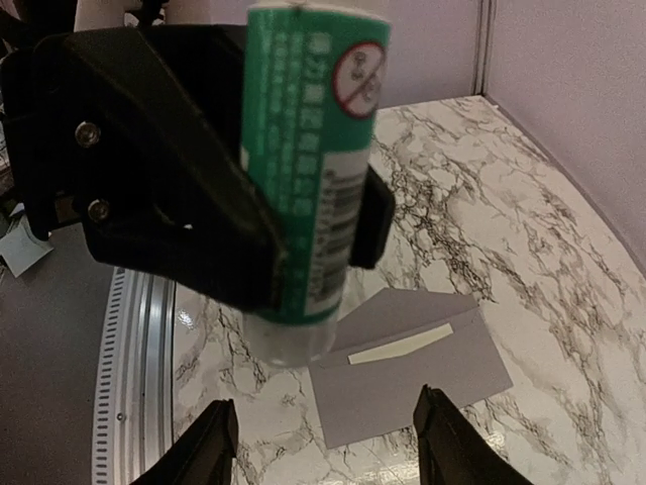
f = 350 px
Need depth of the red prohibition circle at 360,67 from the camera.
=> 1.5 inches
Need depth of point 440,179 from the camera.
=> 22.2 inches
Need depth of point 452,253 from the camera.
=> 18.3 inches
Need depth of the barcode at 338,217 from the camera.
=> 1.9 inches
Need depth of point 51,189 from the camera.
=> 3.4 inches
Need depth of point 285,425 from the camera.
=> 13.6 inches
